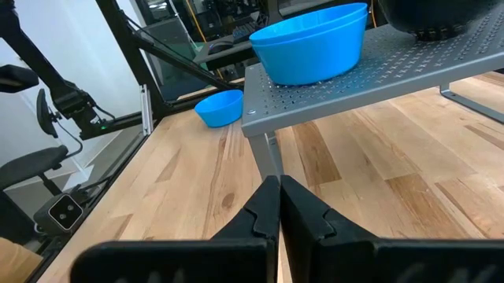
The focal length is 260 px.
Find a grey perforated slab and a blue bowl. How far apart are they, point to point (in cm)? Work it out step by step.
Grey perforated slab: at (405, 66), depth: about 22.6 cm
Blue bowl: at (309, 59), depth: about 23.2 cm
Offset across the image: about 8.5 cm
Depth offset = 23.2 - 22.6 = 0.6 cm
Distance = sqrt(offset across the image^2 + depth offset^2) = sqrt(8.5^2 + 0.6^2) = 8.5 cm
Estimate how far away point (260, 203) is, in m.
0.076
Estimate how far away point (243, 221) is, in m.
0.066
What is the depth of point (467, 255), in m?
0.035
